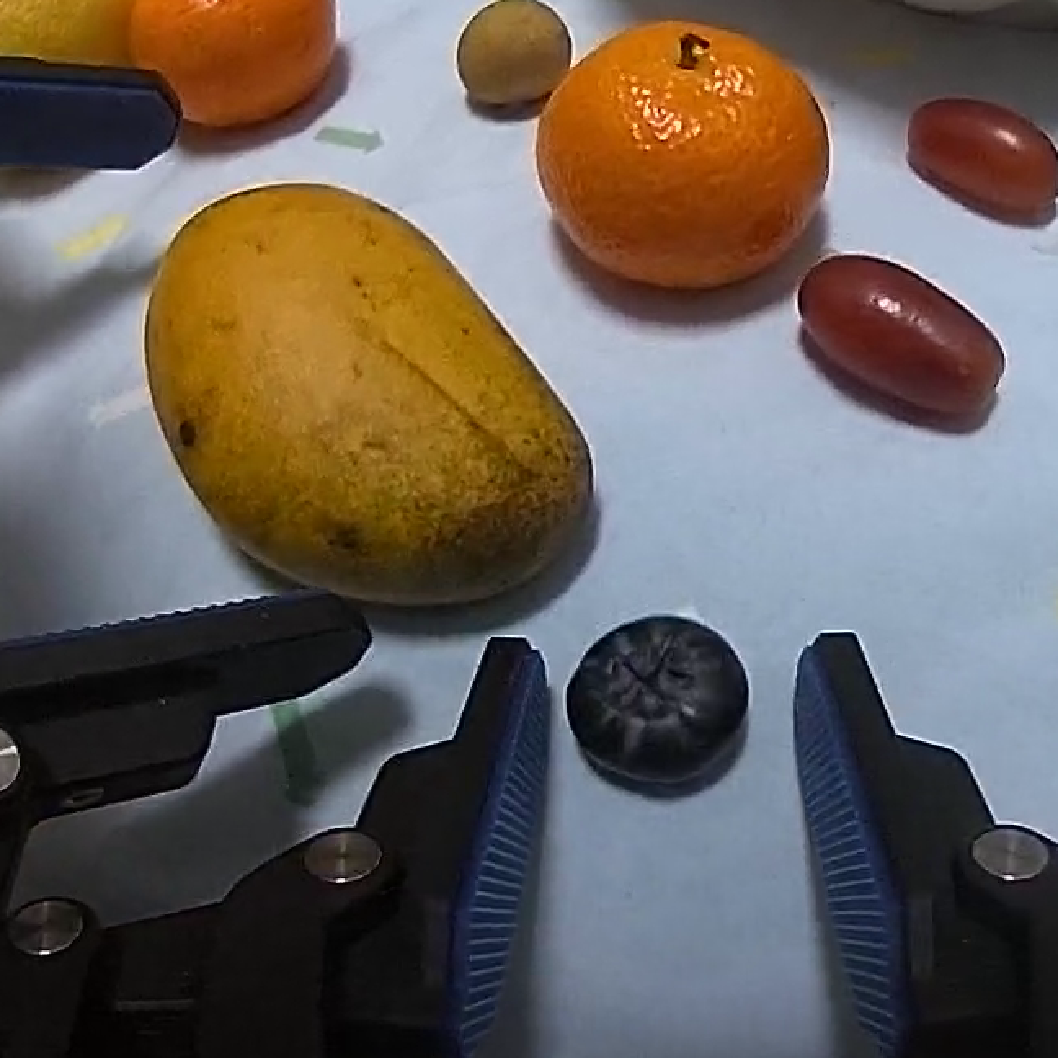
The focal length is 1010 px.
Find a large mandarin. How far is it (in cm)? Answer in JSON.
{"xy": [683, 149], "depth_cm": 14.5}
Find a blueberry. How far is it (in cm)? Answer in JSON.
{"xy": [657, 702], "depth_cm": 11.5}
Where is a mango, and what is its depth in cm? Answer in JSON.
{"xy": [364, 397], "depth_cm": 11.9}
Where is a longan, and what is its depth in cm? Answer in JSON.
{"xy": [511, 57], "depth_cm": 18.6}
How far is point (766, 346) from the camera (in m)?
0.160
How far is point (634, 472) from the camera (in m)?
0.147
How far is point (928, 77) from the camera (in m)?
0.199
